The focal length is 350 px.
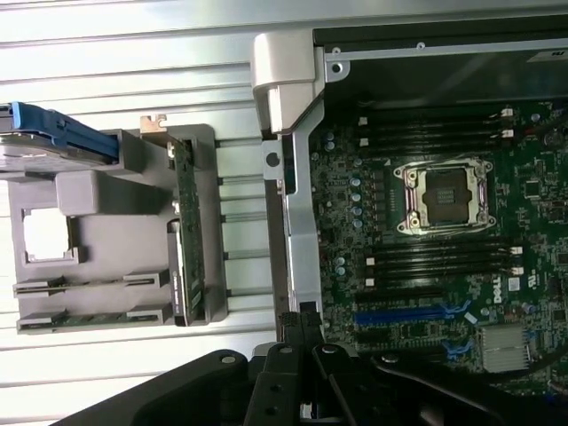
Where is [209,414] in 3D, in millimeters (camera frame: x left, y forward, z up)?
(20, 93, -53)

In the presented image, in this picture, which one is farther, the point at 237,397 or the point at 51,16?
the point at 51,16

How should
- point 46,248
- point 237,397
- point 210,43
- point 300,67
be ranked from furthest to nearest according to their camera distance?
point 210,43, point 46,248, point 300,67, point 237,397

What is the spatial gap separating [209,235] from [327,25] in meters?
0.258

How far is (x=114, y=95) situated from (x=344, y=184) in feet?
0.858

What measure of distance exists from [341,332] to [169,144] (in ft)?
0.804

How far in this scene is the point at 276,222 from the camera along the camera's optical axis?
354 millimetres

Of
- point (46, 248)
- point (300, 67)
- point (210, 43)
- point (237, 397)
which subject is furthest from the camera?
point (210, 43)

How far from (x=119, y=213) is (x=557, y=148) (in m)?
0.423

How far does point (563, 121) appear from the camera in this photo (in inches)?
12.22

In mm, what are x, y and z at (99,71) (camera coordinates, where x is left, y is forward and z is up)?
(196, 370, 156)

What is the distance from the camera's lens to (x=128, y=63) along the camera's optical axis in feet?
1.217

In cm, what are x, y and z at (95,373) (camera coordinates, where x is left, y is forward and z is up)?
(20.2, 37.3, -16.8)

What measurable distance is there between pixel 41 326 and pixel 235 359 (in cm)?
33.7

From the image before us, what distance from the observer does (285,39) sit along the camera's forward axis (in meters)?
0.203

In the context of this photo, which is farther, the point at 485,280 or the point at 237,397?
the point at 485,280

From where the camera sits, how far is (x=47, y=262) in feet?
1.147

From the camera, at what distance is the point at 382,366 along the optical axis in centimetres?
9.9

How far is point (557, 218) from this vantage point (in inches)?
14.04

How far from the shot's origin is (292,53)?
0.203 m

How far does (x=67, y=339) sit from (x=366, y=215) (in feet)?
1.130

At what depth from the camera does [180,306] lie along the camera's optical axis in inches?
11.54

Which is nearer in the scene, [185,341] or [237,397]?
[237,397]
